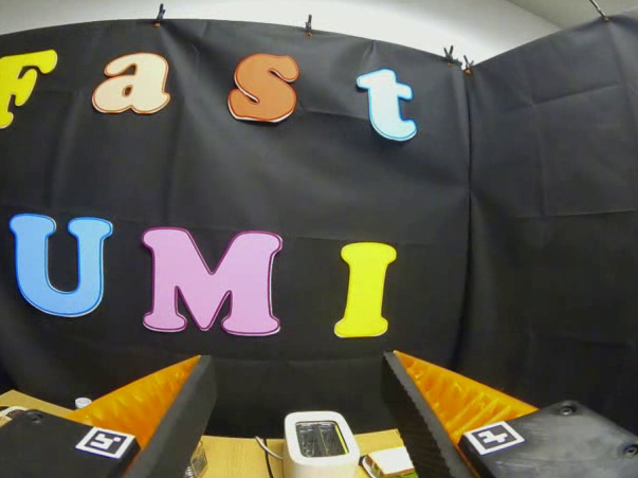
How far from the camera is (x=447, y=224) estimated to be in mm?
1041

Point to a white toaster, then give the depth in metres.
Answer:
(319,456), 0.503 metres

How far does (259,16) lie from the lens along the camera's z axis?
107.5 cm

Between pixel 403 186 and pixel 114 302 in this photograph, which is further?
pixel 403 186

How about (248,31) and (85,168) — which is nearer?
(85,168)

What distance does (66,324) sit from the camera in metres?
0.73

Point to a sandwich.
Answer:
(394,466)

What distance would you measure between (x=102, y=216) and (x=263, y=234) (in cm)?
44.9

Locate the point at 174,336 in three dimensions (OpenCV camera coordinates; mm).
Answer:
(-384, 310, 827)

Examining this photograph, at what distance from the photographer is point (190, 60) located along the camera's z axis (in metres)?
0.85

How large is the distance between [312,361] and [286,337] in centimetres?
11.4

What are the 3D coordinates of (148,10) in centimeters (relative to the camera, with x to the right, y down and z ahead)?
(-69.9, -106.1, 96.3)

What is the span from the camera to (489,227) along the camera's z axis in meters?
1.01

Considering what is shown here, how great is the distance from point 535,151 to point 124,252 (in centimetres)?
126.0

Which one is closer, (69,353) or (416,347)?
(69,353)

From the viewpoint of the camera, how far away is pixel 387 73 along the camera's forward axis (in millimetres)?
1024

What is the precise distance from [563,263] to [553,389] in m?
0.41

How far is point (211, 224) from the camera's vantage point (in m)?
0.86

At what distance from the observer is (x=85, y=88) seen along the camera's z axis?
0.75 m
